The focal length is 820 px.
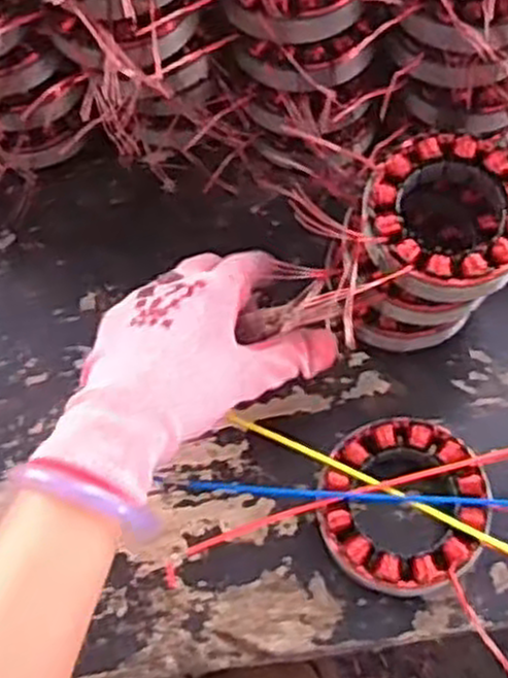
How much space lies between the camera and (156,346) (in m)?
0.39

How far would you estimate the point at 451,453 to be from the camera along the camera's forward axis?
418 mm

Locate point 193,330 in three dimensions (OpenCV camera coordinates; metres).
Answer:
(-0.029, -0.004, 0.391)

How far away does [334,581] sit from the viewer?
427 millimetres

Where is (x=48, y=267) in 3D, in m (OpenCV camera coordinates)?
(-0.128, -0.045, 0.523)

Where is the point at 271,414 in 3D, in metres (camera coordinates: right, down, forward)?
(0.010, 0.043, 0.467)

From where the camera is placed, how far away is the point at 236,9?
44.2 centimetres

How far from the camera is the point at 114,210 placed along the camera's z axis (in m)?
0.53

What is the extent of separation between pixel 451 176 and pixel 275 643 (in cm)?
26.1

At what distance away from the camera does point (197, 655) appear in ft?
1.38

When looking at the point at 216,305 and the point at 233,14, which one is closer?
the point at 216,305

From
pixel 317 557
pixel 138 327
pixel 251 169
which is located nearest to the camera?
pixel 138 327

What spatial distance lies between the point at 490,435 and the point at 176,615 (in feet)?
0.64

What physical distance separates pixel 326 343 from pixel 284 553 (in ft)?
0.38

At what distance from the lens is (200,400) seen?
15.30 inches

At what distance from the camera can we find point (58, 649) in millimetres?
339

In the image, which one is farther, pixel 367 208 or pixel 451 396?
pixel 451 396

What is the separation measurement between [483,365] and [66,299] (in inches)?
10.08

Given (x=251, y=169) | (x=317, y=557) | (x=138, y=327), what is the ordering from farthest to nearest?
(x=251, y=169) > (x=317, y=557) > (x=138, y=327)

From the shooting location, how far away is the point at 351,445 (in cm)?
42.8

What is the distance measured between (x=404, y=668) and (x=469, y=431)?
0.56 meters

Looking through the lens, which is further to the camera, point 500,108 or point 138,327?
point 500,108

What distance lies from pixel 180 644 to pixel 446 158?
0.29 metres
